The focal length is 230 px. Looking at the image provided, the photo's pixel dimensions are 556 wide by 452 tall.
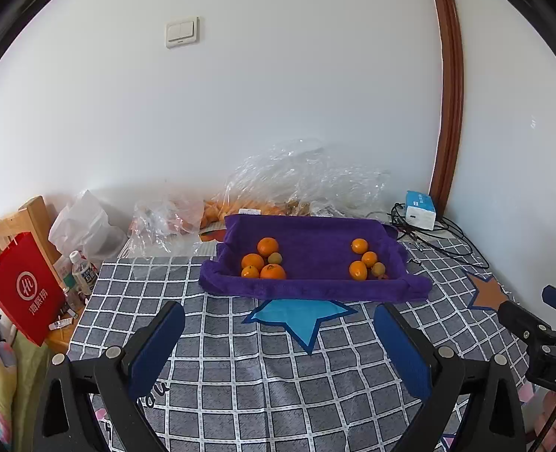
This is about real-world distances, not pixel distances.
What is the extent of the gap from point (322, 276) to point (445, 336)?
9.72 inches

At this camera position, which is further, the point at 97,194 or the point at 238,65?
the point at 97,194

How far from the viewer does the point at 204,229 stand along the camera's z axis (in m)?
0.544

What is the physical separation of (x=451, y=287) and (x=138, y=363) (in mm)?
493

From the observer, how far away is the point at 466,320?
0.867 ft

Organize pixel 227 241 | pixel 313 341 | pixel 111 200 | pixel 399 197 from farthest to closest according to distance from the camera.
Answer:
pixel 399 197, pixel 111 200, pixel 227 241, pixel 313 341

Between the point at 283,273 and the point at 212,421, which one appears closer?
the point at 212,421

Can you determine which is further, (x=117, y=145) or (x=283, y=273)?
(x=117, y=145)

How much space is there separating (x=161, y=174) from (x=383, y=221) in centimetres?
62.5

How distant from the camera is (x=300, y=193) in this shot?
581mm

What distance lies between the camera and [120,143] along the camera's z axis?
1.696 feet

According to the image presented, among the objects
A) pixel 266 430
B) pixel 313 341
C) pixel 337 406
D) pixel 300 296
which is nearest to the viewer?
pixel 266 430

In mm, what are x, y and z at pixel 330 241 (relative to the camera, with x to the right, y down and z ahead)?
(115, 33, 487)

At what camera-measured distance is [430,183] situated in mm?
670

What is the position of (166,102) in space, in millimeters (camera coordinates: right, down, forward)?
(-293, -330, 488)

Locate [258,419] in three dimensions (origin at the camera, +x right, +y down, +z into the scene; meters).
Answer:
(-0.023, 0.216, 0.187)

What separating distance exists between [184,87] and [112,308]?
533mm

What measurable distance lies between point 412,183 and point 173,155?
0.743 m

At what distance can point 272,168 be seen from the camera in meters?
0.564

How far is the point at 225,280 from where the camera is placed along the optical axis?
34.8 centimetres

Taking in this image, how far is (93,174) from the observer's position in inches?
21.25

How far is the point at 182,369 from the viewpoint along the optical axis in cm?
23.8

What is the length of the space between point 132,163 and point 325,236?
571 mm
